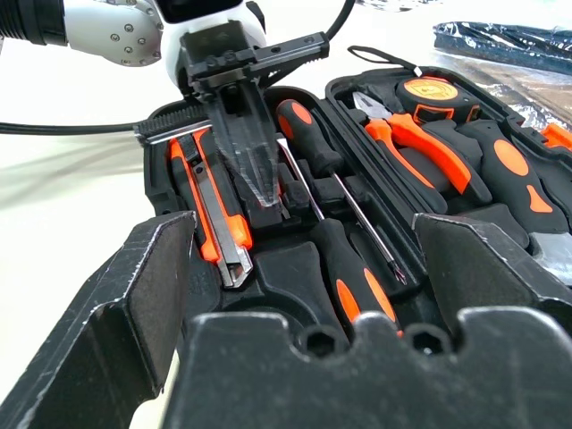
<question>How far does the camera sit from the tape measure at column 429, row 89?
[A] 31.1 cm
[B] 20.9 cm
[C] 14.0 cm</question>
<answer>[A]</answer>
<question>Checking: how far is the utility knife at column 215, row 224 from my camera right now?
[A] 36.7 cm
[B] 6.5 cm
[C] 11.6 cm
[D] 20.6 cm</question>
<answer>[D]</answer>
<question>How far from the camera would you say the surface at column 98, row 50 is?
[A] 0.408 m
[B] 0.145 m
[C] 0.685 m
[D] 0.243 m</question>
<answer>[D]</answer>
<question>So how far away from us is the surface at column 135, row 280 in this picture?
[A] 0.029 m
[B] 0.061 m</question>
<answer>[B]</answer>
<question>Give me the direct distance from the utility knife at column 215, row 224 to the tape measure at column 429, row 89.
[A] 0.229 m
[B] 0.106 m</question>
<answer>[A]</answer>
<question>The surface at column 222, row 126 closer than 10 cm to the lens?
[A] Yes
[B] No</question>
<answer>[B]</answer>
